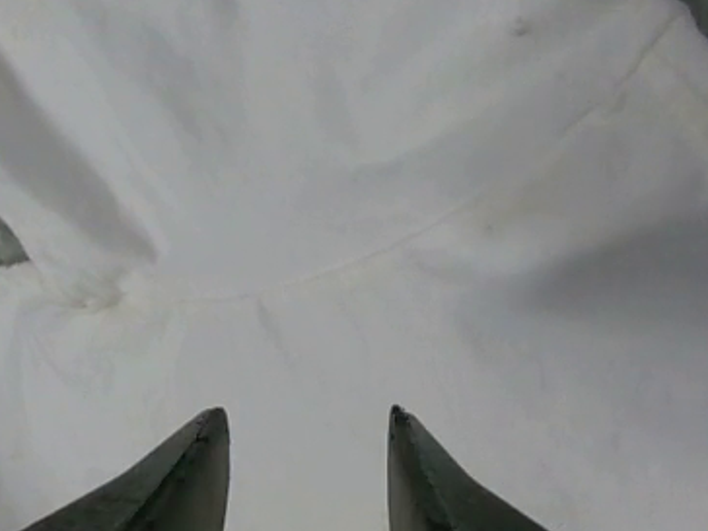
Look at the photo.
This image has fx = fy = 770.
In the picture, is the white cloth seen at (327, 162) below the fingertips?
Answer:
No
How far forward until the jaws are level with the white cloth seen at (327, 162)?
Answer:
Roughly 8.3 cm
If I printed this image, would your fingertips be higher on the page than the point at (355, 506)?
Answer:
Yes
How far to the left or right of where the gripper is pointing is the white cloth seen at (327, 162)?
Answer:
0.3 cm right
